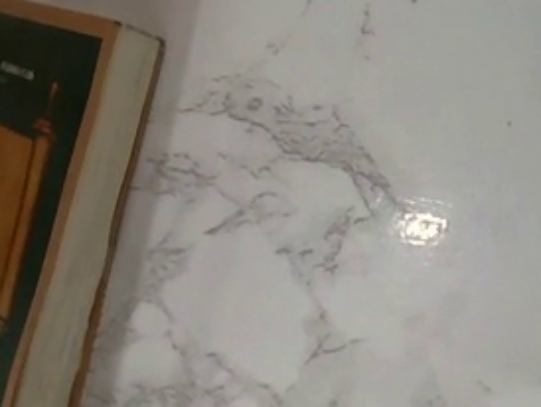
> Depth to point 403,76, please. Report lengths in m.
0.198 m.
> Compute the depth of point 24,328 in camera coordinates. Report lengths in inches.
10.1 in.
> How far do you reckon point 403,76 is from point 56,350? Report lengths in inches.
5.7 in.
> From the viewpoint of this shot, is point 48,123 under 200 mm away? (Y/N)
N.
